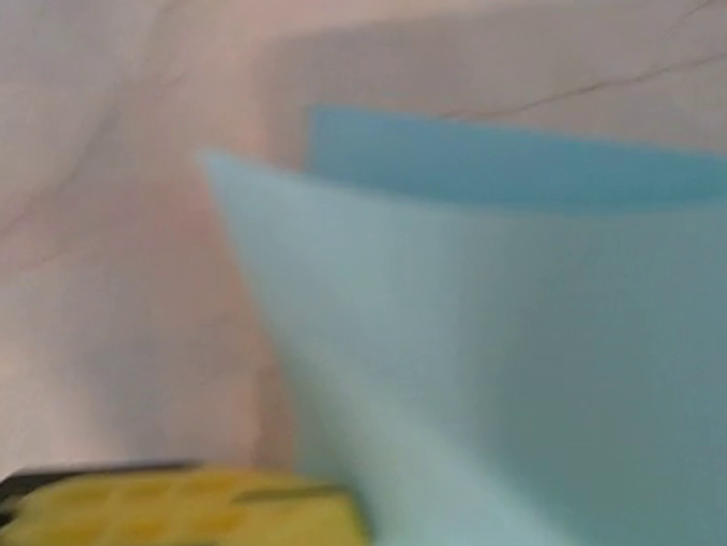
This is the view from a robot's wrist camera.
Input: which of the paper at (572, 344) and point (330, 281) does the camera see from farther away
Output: point (330, 281)
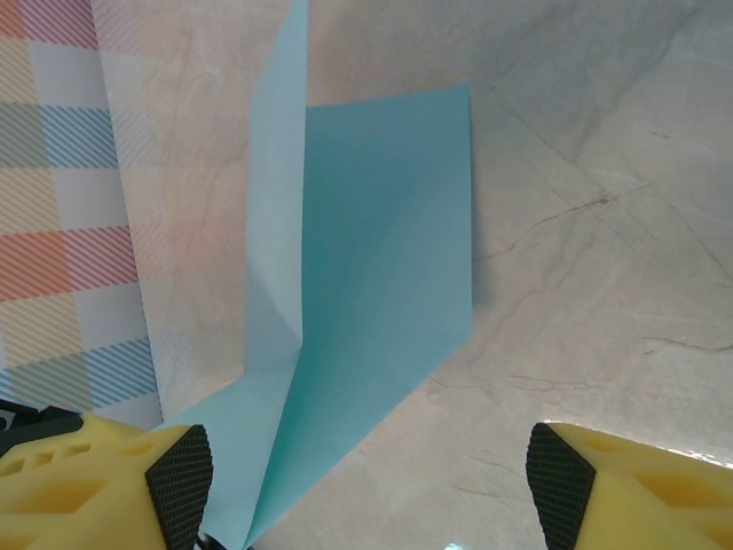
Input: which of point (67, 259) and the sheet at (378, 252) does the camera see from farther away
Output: point (67, 259)
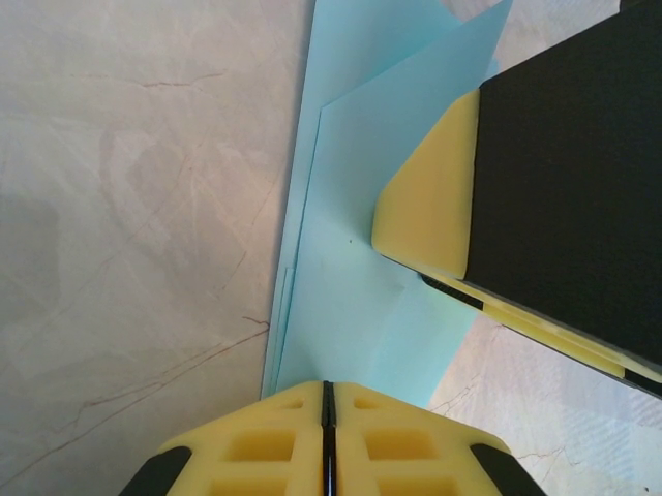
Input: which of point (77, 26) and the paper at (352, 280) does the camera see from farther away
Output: paper at (352, 280)
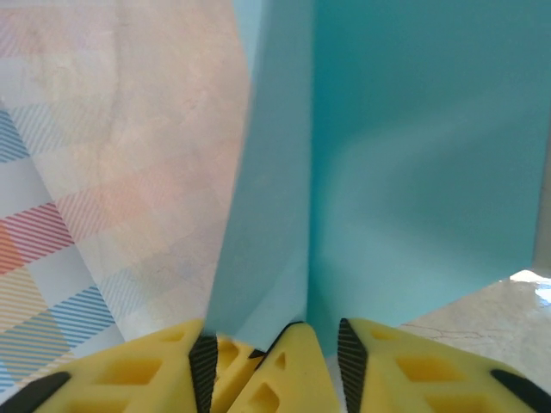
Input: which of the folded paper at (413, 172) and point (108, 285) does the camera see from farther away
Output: point (108, 285)
